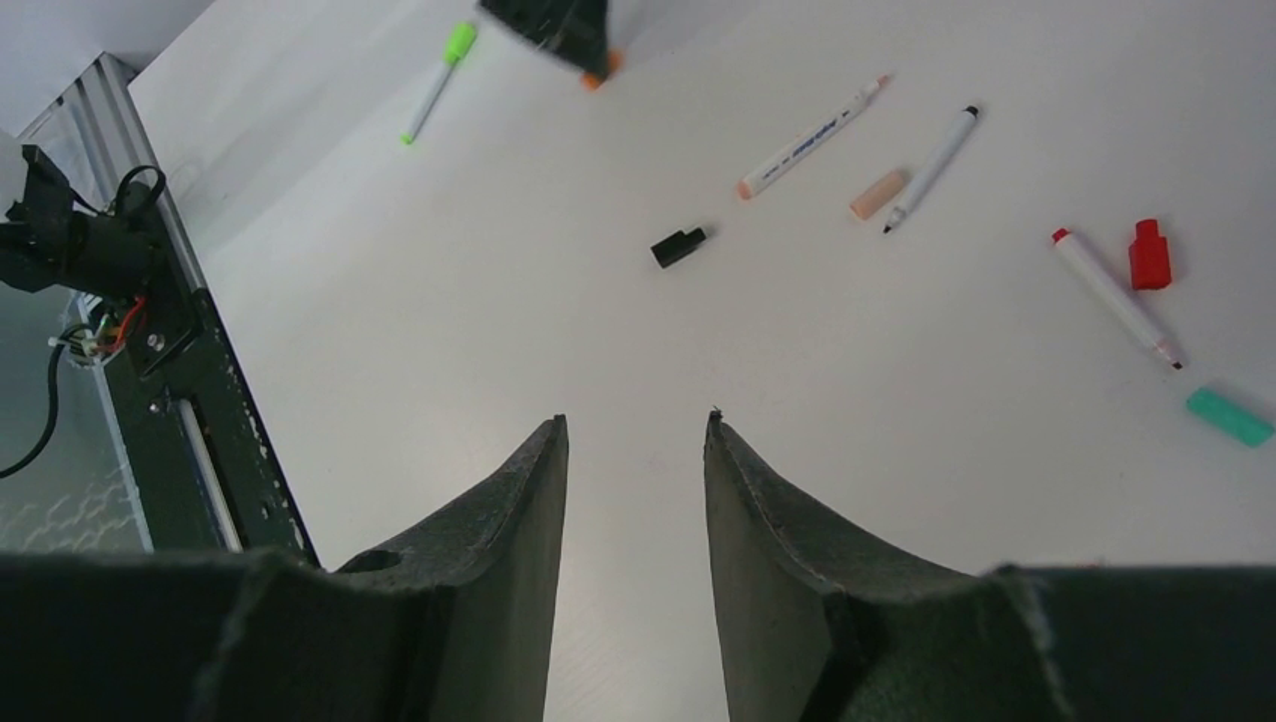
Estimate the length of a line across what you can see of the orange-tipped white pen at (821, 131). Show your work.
Physical span ≈ 11.1 cm
Endpoints: (739, 195), (886, 83)
Span in pixels = √((886 - 739)² + (195 - 83)²) = 185 px
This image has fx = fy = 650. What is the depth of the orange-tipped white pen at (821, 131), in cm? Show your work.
Distance from the camera = focal length × physical span / span in pixels = 650 × 11.1 / 185 = 39.0 cm
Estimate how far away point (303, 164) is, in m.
0.546
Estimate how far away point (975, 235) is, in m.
0.352
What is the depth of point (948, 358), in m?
0.341
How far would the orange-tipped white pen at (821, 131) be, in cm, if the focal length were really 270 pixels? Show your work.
Distance from the camera = focal length × physical span / span in pixels = 270 × 11.1 / 185 = 16.2 cm
